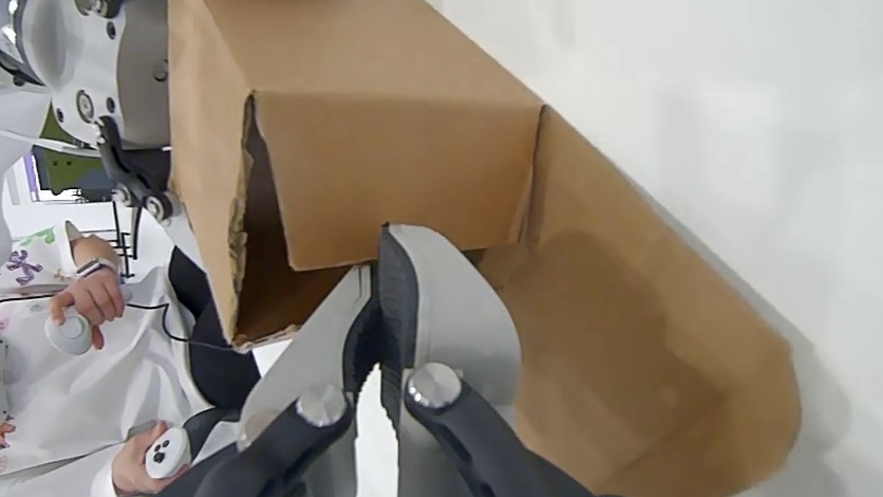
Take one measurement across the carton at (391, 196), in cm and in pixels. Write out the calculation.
Physical size ≈ 17.3 cm
Endpoints: (171, 103), (790, 365)
Apparent size = √((790 - 171)² + (365 - 103)²) = 672 px
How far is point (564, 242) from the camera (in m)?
0.13
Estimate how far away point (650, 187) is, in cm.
11.5
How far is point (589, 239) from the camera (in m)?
0.13
